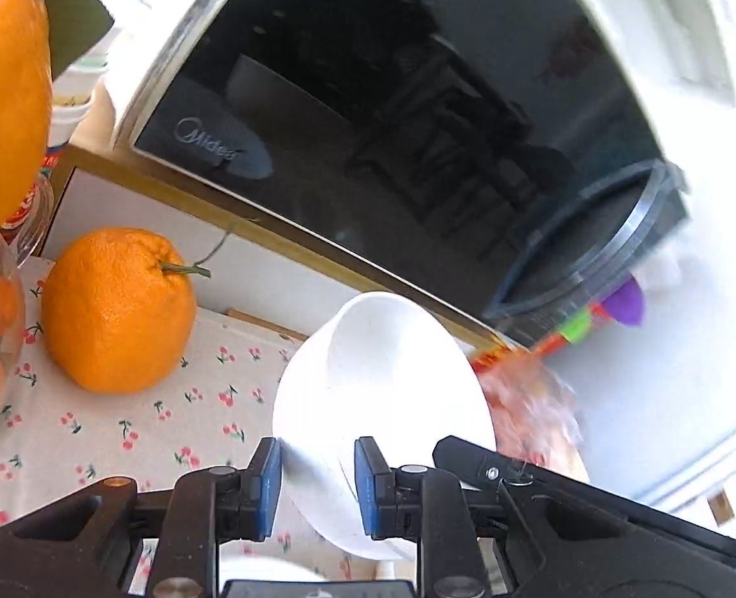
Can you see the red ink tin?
No
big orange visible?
Yes
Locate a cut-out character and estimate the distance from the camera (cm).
I can't tell, because I don't see any cut-out character.
